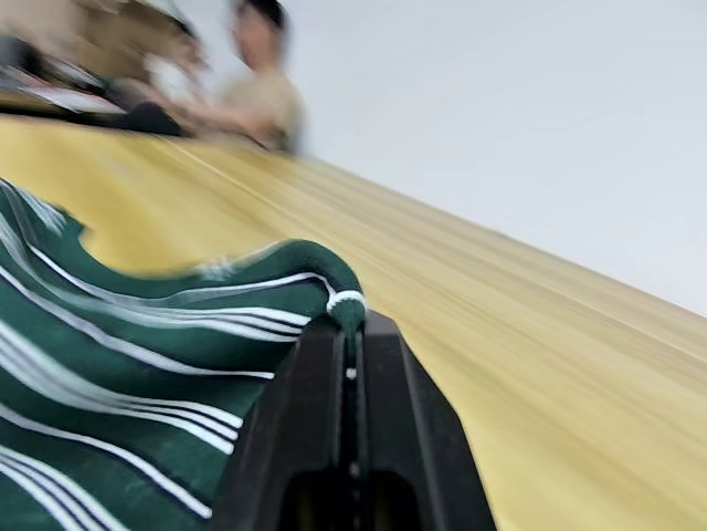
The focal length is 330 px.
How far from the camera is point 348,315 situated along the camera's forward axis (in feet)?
0.27

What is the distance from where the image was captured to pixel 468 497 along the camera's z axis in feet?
0.17

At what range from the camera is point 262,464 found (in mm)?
56

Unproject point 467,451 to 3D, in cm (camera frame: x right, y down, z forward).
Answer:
(2.0, 2.9, 5.9)

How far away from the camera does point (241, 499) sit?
0.05m

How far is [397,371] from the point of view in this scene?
0.07 meters

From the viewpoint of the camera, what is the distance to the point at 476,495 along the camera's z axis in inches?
2.07

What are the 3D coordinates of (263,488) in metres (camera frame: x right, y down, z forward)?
(-0.014, 0.032, 0.053)

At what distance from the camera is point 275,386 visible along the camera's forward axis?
0.217ft

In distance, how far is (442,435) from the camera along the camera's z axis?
0.201 ft

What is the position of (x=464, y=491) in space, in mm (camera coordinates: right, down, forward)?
(17, 32, 53)

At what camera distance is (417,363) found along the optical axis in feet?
0.23
